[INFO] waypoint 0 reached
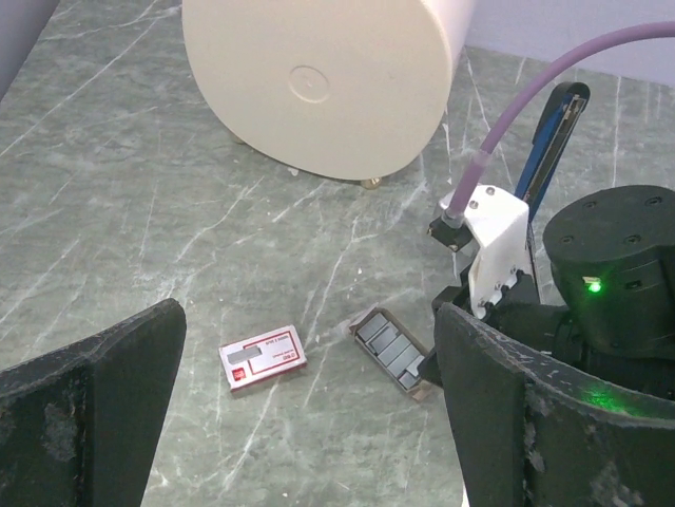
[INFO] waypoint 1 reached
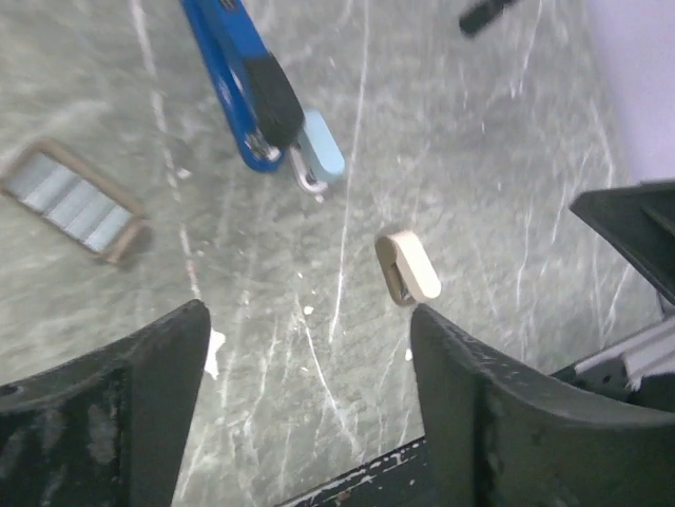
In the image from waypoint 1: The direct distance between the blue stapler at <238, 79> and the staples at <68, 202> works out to 0.143 m.
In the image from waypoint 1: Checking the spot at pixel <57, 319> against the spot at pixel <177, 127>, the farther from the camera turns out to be the spot at pixel <177, 127>.
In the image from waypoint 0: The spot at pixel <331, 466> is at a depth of 0.371 m.
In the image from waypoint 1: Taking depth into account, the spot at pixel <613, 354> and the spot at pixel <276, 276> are 0.447 m apart.
